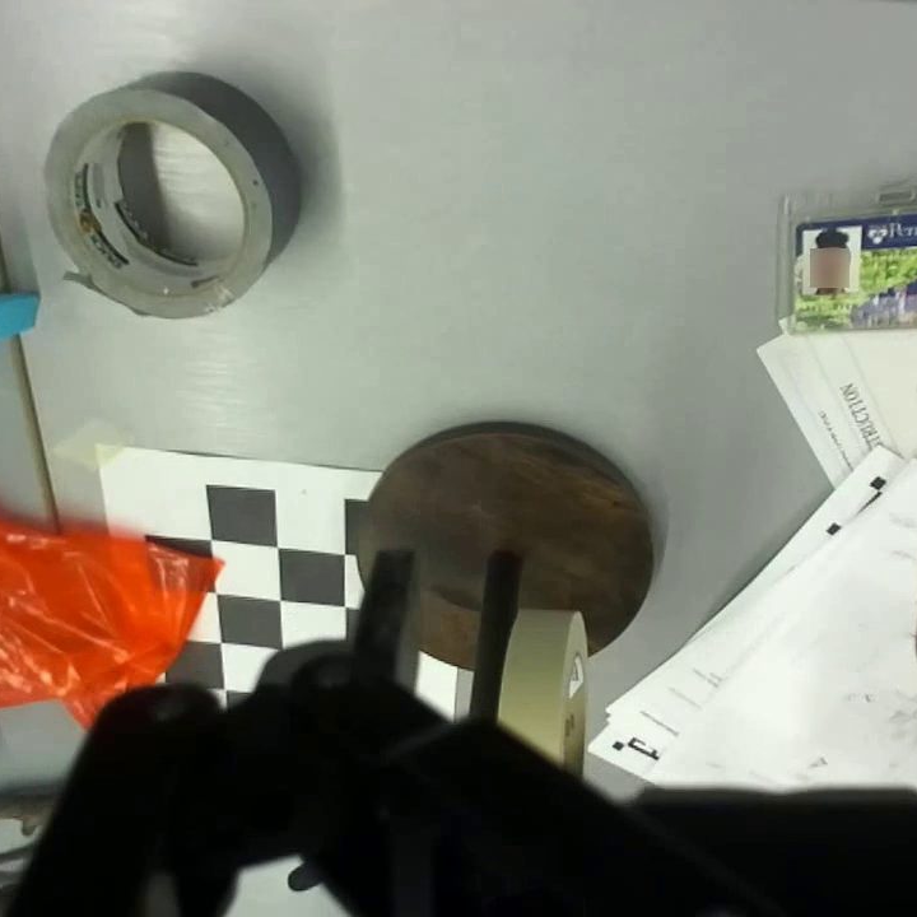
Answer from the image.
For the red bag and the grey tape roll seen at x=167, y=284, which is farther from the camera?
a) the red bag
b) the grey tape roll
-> a)
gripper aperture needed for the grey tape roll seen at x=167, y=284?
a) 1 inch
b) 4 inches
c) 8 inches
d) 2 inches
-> b)
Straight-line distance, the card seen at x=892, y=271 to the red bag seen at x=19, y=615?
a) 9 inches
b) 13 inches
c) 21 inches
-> c)
